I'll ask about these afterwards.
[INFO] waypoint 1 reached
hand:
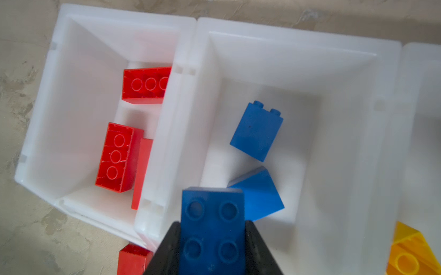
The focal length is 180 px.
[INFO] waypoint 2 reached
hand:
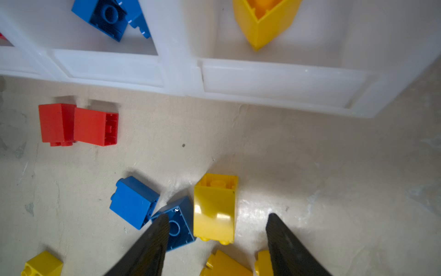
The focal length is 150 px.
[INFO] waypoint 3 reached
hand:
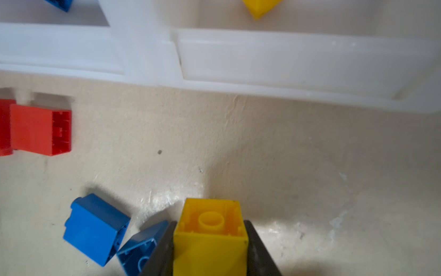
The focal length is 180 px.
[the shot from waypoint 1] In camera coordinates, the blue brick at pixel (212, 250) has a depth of 0.085 meters.
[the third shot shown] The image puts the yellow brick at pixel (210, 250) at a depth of 0.078 meters.
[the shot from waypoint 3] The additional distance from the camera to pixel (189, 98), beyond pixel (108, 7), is 0.060 meters.
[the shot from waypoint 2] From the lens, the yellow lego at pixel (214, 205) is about 0.117 meters away.
